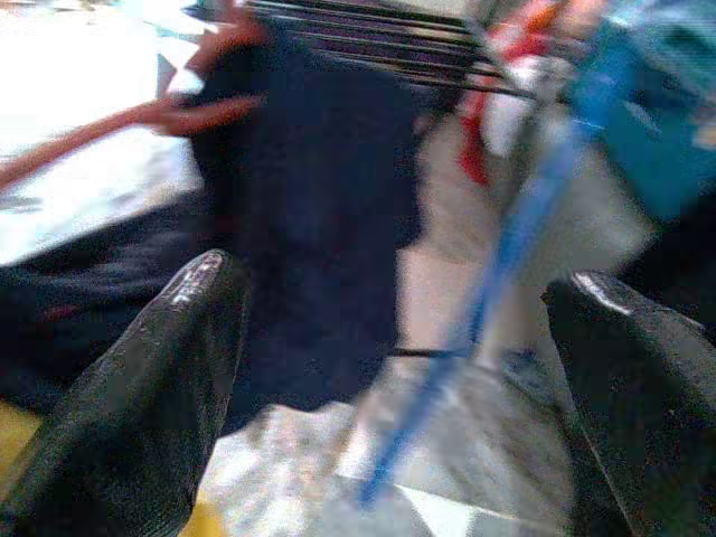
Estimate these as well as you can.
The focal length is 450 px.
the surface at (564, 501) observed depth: 0.82 metres
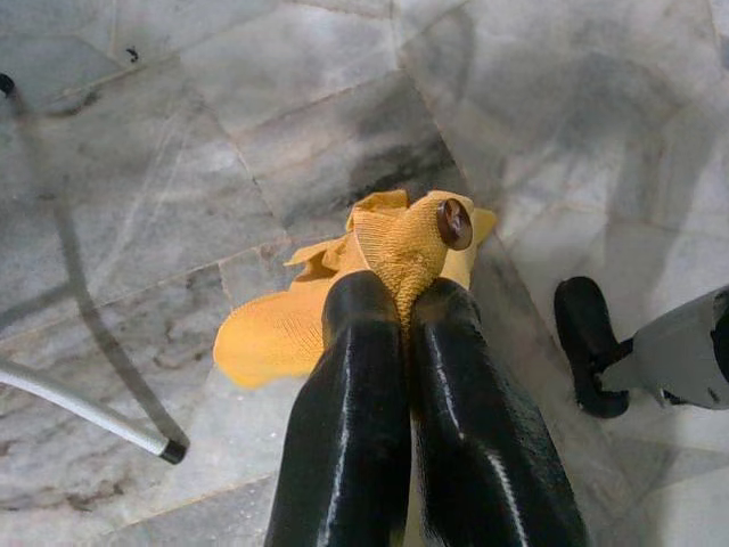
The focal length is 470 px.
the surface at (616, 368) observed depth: 0.56 metres
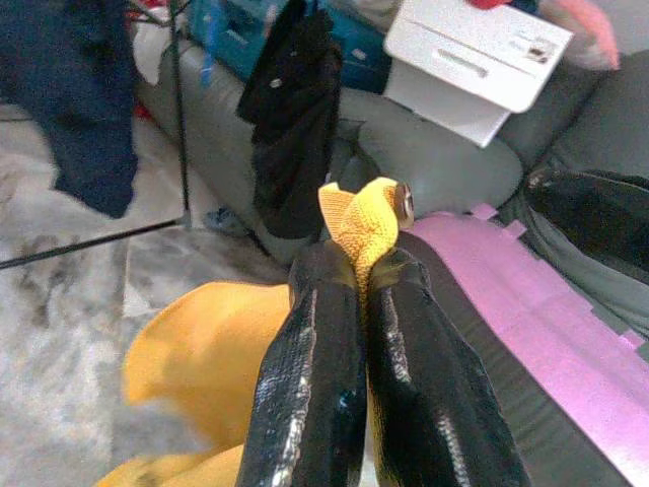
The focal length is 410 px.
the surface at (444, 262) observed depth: 0.76 metres
